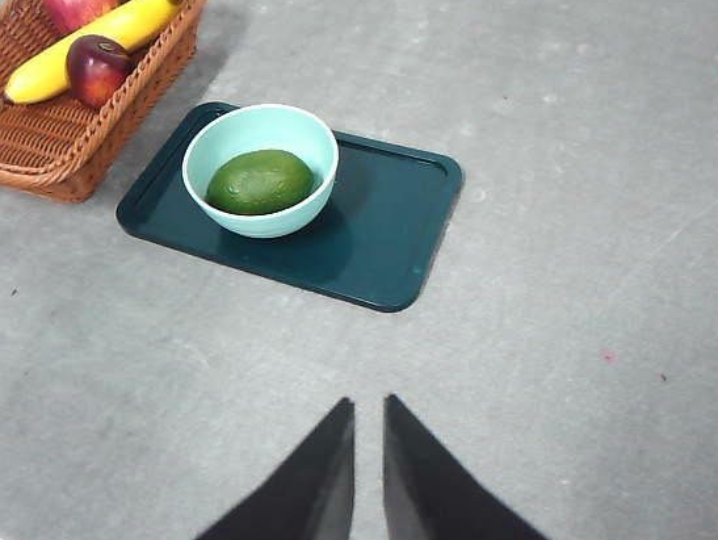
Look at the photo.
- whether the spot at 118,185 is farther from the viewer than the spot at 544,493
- Yes.
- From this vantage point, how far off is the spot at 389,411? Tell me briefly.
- Approximately 11.1 centimetres.
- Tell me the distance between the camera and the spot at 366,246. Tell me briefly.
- Roughly 47.6 centimetres from the viewpoint.
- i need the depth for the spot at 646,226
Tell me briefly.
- Roughly 47.4 centimetres.
